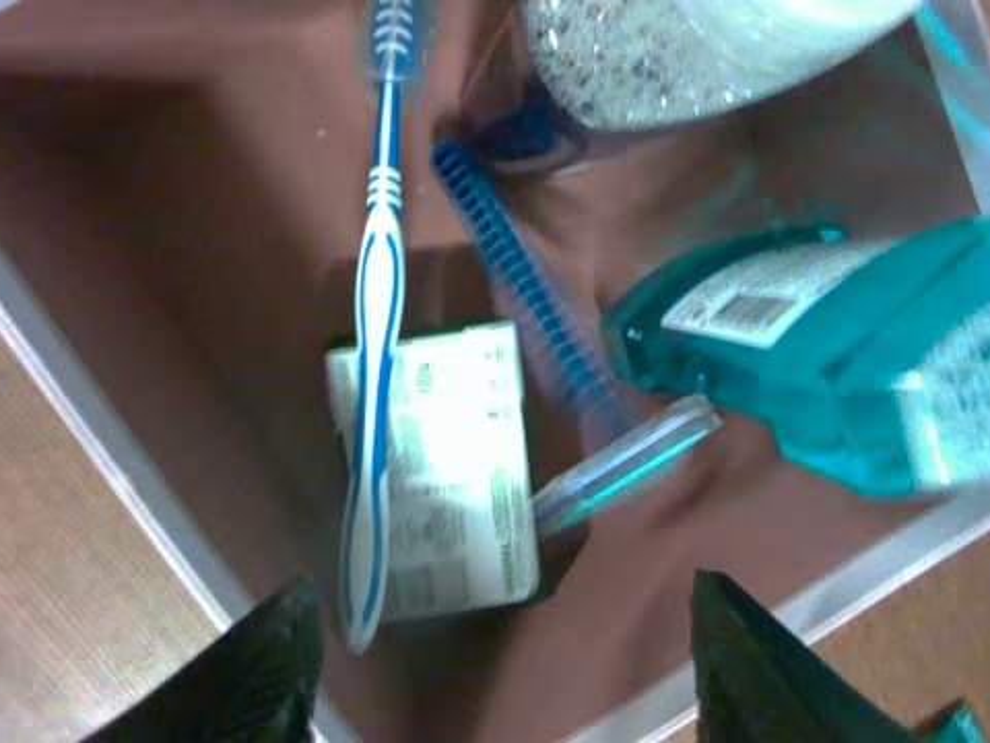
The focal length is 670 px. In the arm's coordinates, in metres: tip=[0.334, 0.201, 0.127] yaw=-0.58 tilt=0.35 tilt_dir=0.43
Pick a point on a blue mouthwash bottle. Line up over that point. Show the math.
Blue mouthwash bottle: pixel (937, 353)
Spot straight below the gripper: (421, 437)
Offset right in the picture ≈ 0.066 m
Offset up in the picture ≈ 0.036 m
Picture right, in the arm's axes = (cos(yaw), sin(yaw)) = (cos(-0.58), sin(-0.58)) = (0.836, -0.548)
Picture up, in the arm's axes = (-sin(yaw), cos(yaw)) = (0.548, 0.836)
Move = offset right * picture right + offset up * picture up = 0.066 * (0.836, -0.548) + 0.036 * (0.548, 0.836) = (0.075, -0.006) m
New position = tip + move = (0.334, 0.201) + (0.075, -0.006) = (0.409, 0.195) m
Length of the move = sqrt(0.075^2 + (-0.006)^2) = 0.075 m
Lined up before the move (within 0.02 m)? 0.075 >= 0.02, so no
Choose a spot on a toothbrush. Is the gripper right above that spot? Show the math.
Toothbrush: pixel (392, 29)
Spot straight below the gripper: (421, 437)
Offset right in the picture ≈ -0.006 m
Offset up in the picture ≈ 0.124 m
Picture right, in the arm's axes = (cos(yaw), sin(yaw)) = (cos(-0.58), sin(-0.58)) = (0.836, -0.548)
Picture up, in the arm's axes = (-sin(yaw), cos(yaw)) = (0.548, 0.836)
Move = offset right * picture right + offset up * picture up = -0.006 * (0.836, -0.548) + 0.124 * (0.548, 0.836) = (0.063, 0.107) m
New position = tip + move = (0.334, 0.201) + (0.063, 0.107) = (0.397, 0.308) m
Length of the move = sqrt(0.063^2 + 0.107^2) = 0.124 m
Lined up (within 0.02 m)? 0.124 >= 0.02, so no
